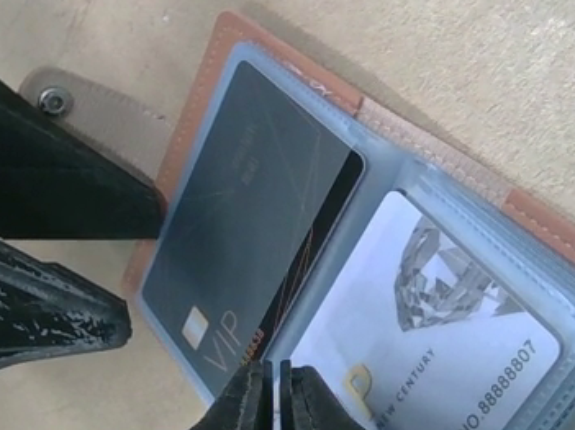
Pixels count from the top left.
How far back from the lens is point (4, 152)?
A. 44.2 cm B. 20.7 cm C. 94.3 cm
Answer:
B
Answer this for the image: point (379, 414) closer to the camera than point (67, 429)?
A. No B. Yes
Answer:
B
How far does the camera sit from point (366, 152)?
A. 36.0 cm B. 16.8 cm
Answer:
B
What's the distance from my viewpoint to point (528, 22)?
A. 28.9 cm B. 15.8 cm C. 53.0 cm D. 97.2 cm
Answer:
B
